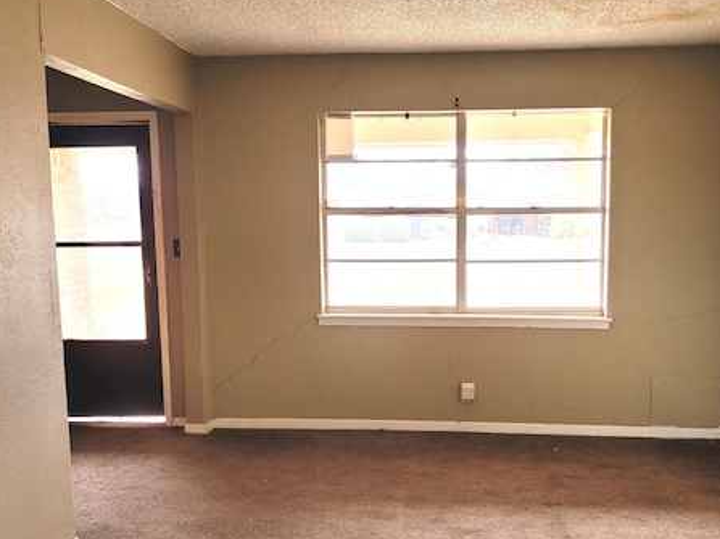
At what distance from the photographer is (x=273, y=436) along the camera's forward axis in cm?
442

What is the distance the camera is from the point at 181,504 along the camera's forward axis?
3368 mm

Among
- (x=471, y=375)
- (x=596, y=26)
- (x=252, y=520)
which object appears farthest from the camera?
(x=471, y=375)

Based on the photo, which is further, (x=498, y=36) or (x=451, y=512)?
(x=498, y=36)

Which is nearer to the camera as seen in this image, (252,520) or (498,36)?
(252,520)

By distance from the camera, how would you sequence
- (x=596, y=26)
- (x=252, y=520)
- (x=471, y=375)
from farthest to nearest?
(x=471, y=375), (x=596, y=26), (x=252, y=520)

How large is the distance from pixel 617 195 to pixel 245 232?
2343 mm

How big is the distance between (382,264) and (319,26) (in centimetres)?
153

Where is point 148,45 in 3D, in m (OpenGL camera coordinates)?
(-1.10, 1.16, -3.71)

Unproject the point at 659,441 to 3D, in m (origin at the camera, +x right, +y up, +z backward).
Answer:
(1.86, -1.07, -4.22)

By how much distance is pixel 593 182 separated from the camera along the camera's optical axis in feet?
14.3

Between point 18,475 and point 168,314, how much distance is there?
2164mm

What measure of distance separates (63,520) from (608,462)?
2.83 meters

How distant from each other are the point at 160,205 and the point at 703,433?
3737 millimetres

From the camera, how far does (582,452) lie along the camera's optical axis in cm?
403

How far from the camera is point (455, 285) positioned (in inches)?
177

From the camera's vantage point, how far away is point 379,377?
4499 mm

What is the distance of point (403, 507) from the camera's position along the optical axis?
3.28 meters

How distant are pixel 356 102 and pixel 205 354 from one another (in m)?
1.89

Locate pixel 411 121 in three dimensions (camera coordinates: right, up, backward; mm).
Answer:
(330, 941, -4492)

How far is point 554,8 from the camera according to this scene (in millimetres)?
3428

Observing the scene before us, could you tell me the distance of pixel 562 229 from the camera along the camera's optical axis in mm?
4388
